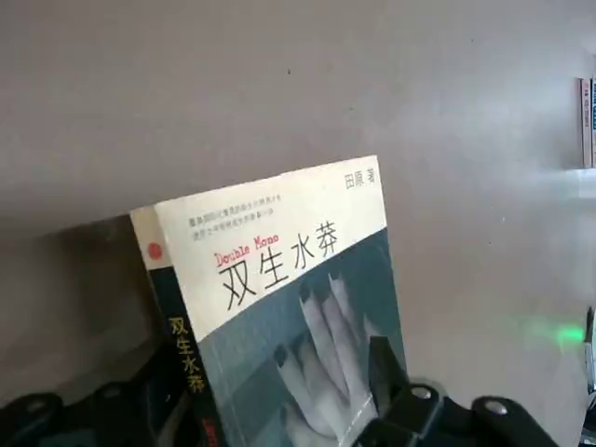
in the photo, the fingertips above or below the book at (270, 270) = below
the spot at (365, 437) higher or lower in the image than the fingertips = lower
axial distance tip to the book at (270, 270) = 0.009 m
